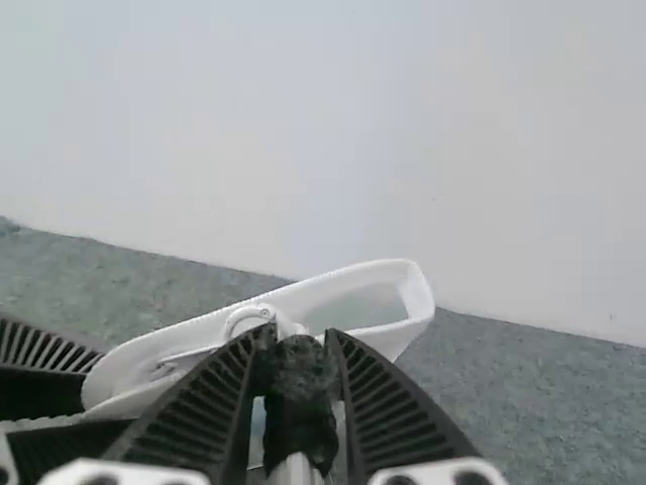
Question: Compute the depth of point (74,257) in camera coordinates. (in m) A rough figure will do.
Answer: 0.51 meters or so.

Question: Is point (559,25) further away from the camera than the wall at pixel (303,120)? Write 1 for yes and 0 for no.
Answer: 0

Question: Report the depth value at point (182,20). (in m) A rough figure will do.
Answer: That's 0.43 meters.

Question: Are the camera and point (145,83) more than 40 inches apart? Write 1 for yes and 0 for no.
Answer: 0

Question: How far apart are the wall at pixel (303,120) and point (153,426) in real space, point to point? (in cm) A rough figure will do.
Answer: Around 39 centimeters.

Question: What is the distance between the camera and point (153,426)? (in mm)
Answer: About 87 millimeters.

